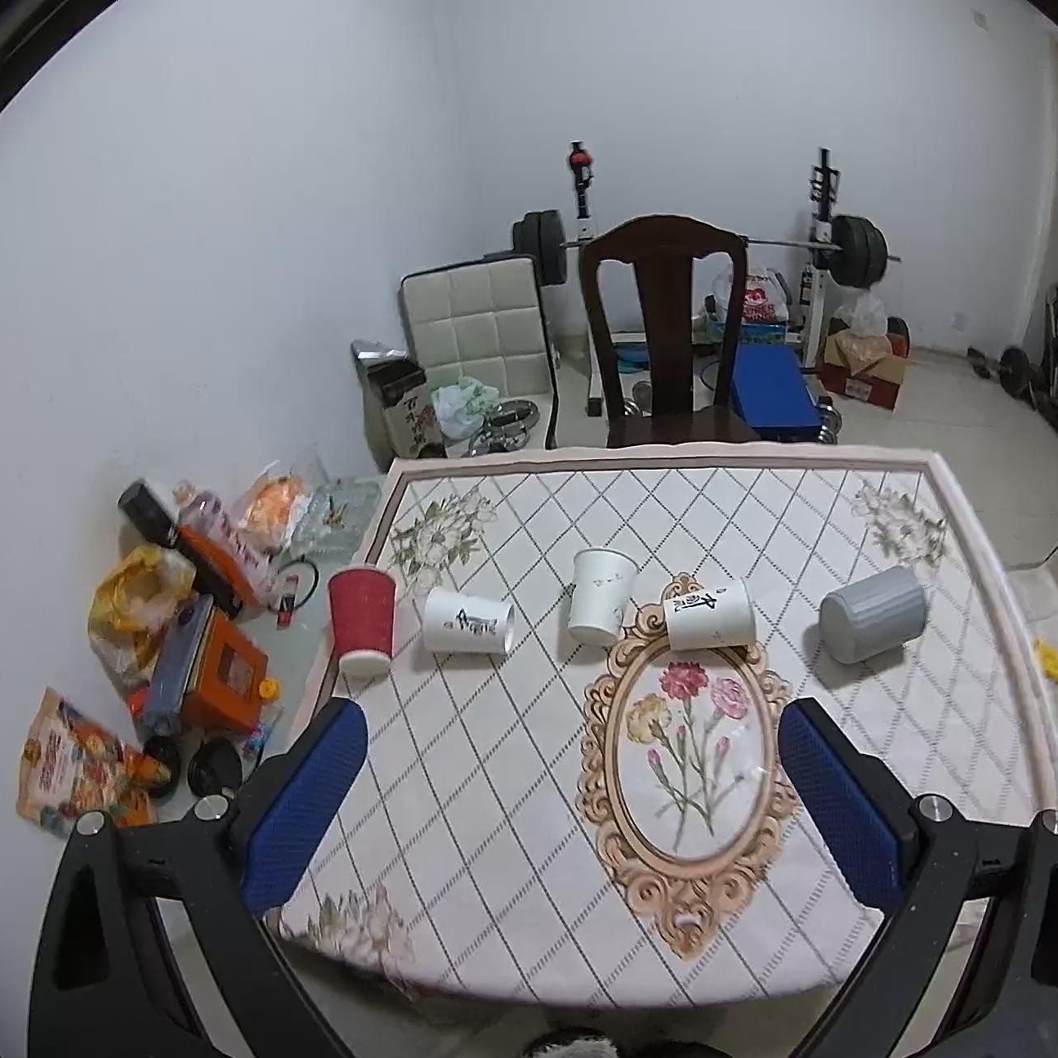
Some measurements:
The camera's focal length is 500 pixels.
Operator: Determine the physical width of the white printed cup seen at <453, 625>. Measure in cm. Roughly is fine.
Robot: 6 cm
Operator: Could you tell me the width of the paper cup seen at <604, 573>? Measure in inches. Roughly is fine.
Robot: 2 in
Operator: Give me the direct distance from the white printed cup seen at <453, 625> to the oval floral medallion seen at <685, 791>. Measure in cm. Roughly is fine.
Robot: 28 cm
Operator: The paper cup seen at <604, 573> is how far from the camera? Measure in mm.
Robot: 510 mm
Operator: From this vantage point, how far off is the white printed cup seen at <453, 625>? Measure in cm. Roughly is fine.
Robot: 50 cm
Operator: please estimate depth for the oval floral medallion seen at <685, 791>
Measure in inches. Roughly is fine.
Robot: 16 in
